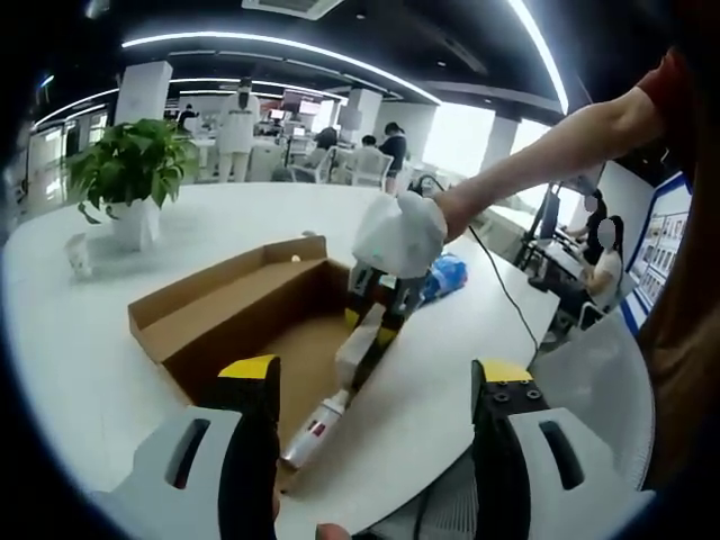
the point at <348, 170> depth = 3.25 m
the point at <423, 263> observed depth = 0.21 m
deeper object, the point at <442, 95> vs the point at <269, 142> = the point at <442, 95>
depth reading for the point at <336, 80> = 4.98 m
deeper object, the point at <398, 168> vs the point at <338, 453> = the point at <398, 168>
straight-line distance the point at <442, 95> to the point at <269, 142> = 4.54 m
